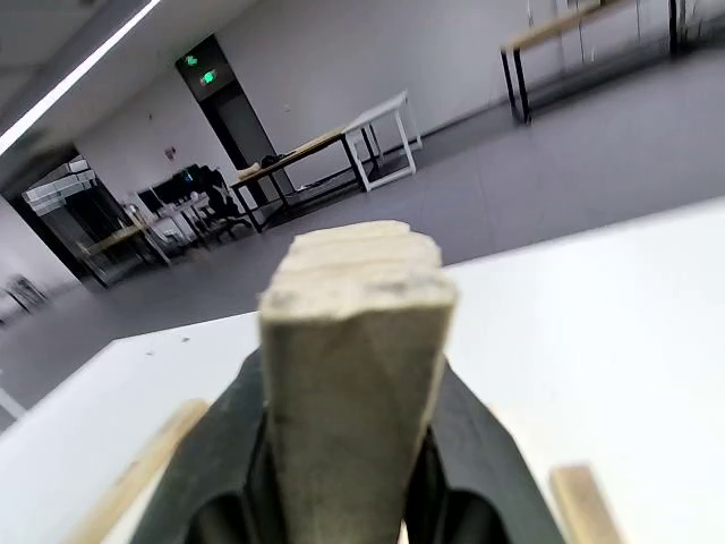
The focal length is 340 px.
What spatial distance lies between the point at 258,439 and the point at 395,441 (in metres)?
0.024

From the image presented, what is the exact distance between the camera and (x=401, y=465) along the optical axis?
60mm

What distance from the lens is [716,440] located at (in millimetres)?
195

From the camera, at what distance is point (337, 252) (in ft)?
0.240

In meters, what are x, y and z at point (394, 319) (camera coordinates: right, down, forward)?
(0.006, 0.003, 0.055)

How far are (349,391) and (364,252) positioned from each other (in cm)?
2.8

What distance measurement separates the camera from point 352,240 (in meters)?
0.079

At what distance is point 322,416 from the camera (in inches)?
2.33

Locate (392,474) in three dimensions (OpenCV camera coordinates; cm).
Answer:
(0.6, 3.1, 6.1)

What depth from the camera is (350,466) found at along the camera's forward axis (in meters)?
0.060

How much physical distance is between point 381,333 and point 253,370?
3.0 cm

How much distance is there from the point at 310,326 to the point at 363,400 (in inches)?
0.63

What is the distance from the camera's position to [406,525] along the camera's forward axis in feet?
0.218

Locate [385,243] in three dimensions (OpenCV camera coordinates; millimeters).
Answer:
(6, -12, 75)

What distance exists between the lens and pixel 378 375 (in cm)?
5.8

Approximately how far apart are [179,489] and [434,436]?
4.3 centimetres

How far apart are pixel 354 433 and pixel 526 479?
0.029m

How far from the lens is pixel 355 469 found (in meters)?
0.061
